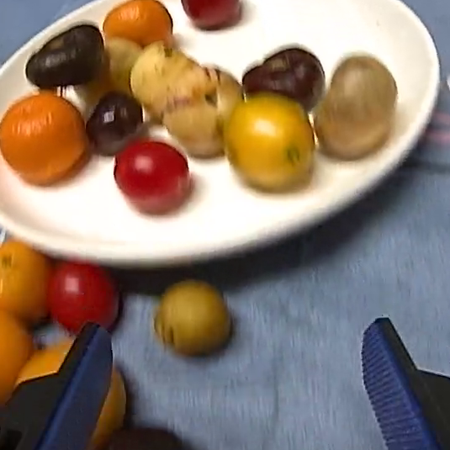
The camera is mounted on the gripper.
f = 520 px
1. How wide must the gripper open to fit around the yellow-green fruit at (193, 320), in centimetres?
Edge to edge, the yellow-green fruit at (193, 320) spans 2.7 cm.
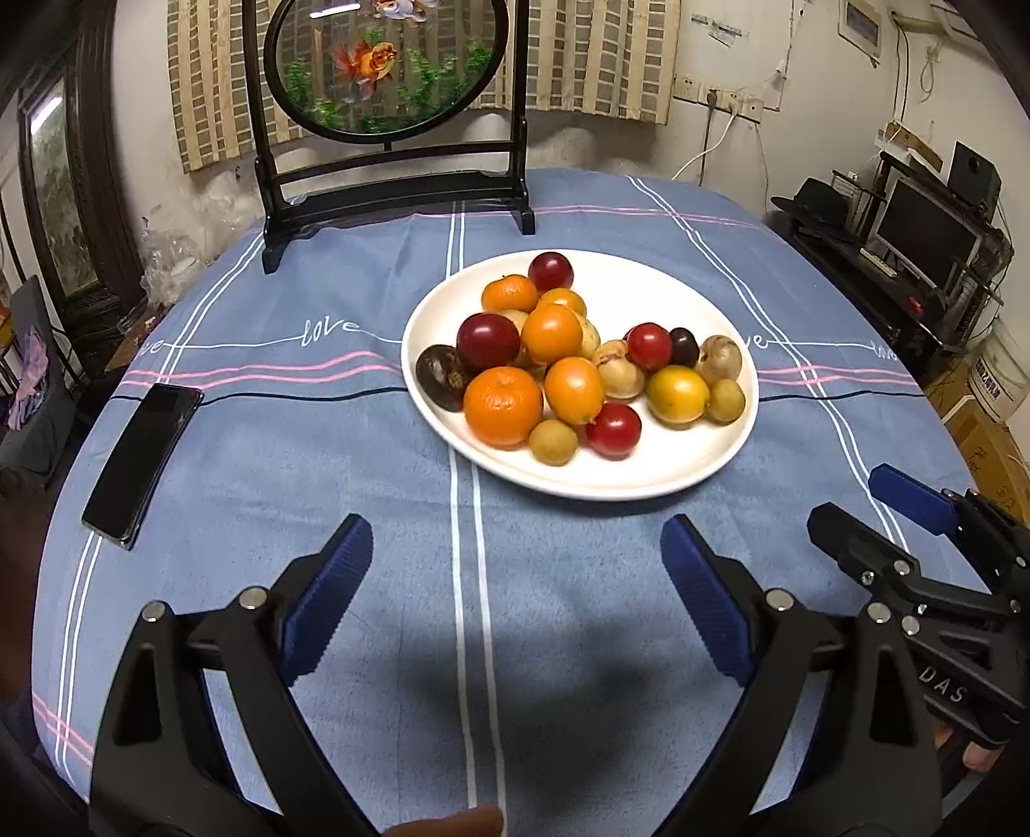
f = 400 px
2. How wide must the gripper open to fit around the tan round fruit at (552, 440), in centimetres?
Edge to edge, the tan round fruit at (552, 440) spans 2.6 cm.
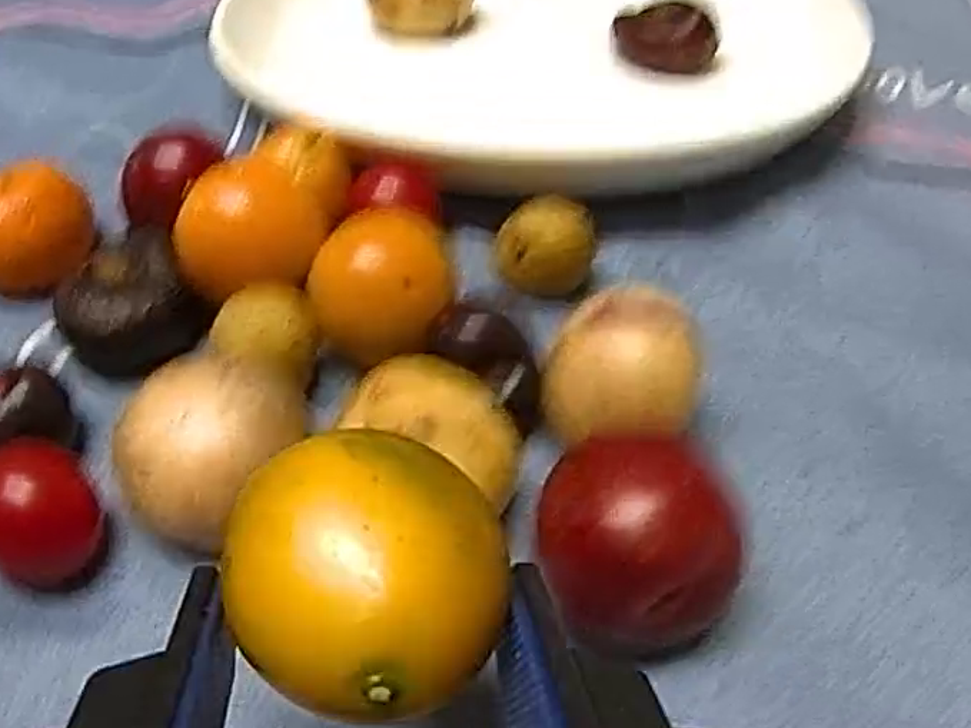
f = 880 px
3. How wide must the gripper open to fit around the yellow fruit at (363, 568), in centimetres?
Edge to edge, the yellow fruit at (363, 568) spans 3.6 cm.
